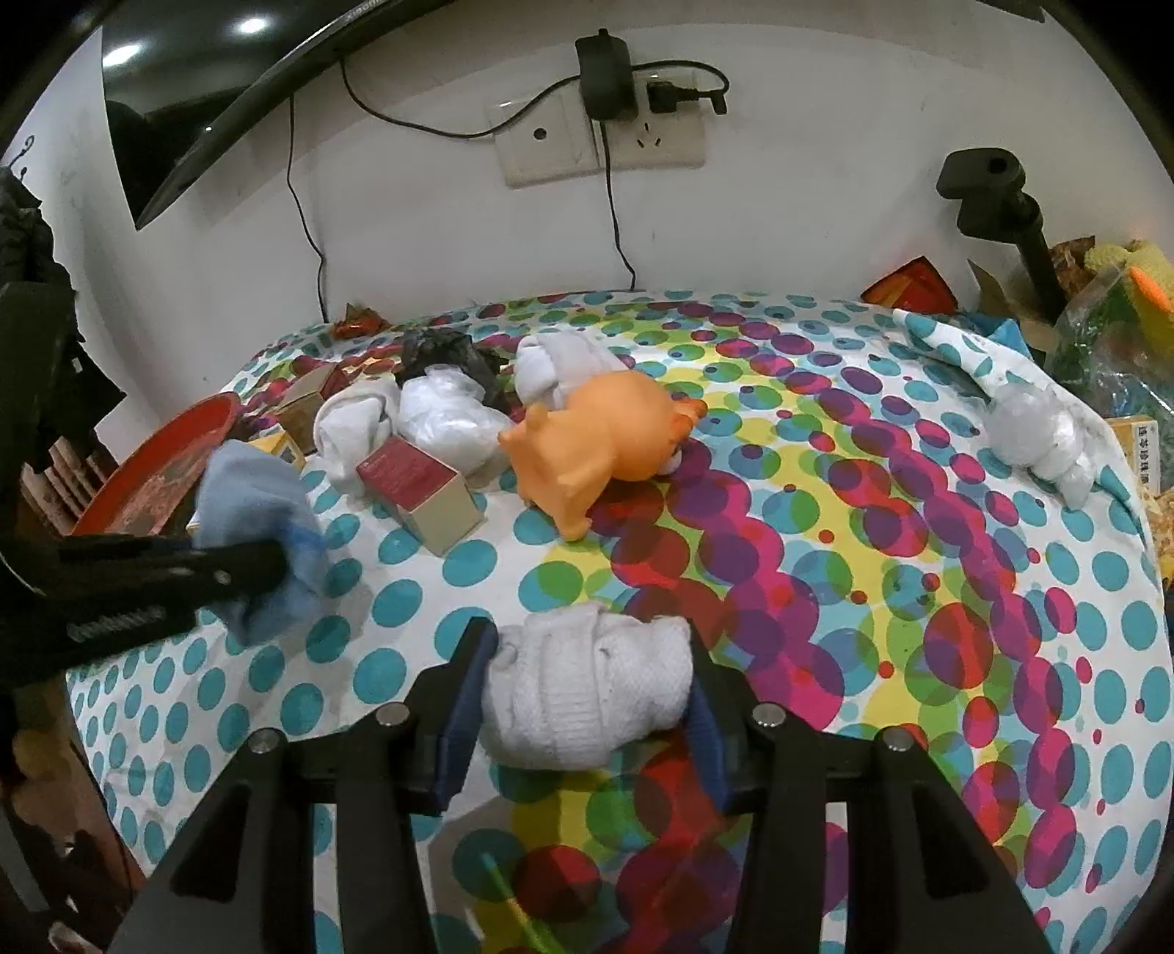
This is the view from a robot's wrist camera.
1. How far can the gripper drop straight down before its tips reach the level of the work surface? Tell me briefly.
The tips are 22 mm up.
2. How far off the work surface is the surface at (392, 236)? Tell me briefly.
It's 100 mm up.
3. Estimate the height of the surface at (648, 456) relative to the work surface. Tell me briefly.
It's 23 mm up.
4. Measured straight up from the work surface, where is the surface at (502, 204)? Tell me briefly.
Its height is 101 mm.
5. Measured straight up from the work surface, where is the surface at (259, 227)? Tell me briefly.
Its height is 189 mm.
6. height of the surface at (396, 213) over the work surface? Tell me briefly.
Its height is 123 mm.
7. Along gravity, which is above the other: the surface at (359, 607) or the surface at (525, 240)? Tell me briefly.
The surface at (525, 240) is higher.
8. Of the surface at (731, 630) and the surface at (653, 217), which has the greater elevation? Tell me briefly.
It's the surface at (653, 217).
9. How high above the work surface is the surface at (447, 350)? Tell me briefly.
Its height is 41 mm.
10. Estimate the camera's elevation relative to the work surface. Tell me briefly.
It's 139 mm up.
